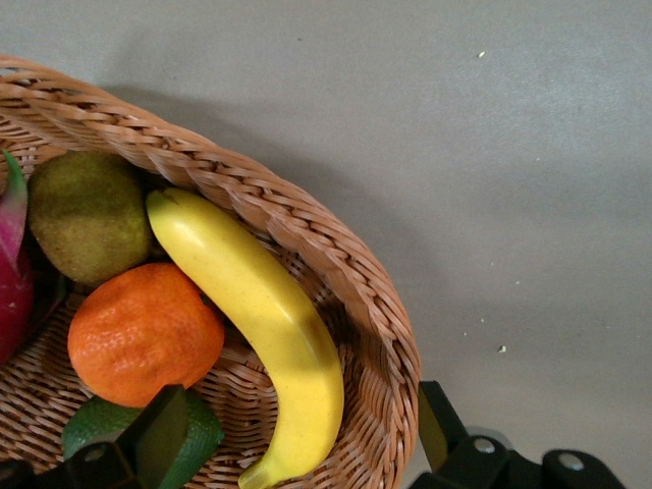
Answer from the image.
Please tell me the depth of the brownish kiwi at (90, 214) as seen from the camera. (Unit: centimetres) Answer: 19 centimetres
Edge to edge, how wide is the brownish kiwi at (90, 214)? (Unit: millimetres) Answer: 55 millimetres
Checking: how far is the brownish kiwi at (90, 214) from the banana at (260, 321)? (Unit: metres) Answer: 0.10 metres
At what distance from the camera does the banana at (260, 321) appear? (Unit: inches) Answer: 8 inches
